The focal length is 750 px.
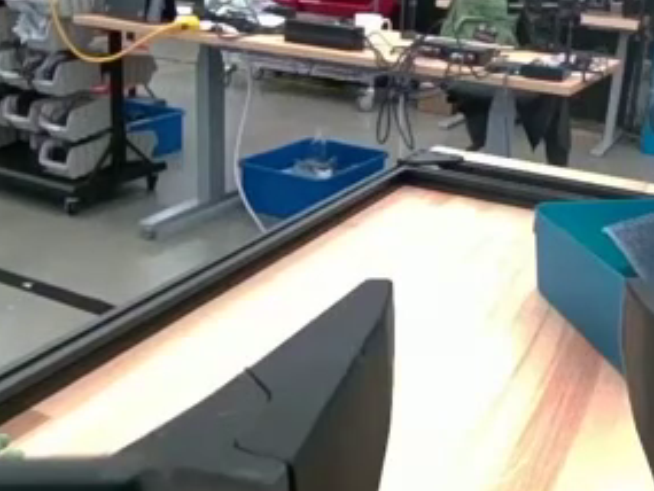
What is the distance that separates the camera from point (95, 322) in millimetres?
502

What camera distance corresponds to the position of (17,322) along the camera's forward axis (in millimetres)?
2386

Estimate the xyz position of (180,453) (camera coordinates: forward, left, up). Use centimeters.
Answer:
(6.4, 1.2, -1.7)

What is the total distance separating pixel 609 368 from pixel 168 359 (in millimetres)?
282

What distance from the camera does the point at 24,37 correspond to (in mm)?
3006

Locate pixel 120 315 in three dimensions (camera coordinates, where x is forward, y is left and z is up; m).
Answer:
(0.512, 0.130, -0.044)

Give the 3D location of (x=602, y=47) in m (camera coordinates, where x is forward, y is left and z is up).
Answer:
(4.189, -1.646, 1.186)

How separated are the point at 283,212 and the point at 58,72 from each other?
1.021 meters

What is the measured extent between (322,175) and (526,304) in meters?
2.561

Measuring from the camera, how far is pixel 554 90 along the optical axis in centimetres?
194.4

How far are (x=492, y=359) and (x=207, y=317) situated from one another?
19.9 cm

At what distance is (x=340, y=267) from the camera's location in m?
0.622

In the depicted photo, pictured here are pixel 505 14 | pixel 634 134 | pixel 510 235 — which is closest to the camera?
pixel 510 235

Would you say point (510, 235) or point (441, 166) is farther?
point (441, 166)

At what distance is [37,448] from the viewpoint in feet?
1.344

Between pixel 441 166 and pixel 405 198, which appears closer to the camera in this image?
pixel 405 198

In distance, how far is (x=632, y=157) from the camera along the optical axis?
398.6 cm

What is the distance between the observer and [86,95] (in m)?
3.189

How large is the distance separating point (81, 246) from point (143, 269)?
1.096 ft

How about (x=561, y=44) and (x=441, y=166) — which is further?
(x=561, y=44)

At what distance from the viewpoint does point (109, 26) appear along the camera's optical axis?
9.097 ft

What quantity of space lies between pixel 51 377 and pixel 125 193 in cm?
311.1

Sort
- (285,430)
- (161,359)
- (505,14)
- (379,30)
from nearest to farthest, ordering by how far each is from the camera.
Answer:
1. (285,430)
2. (161,359)
3. (379,30)
4. (505,14)
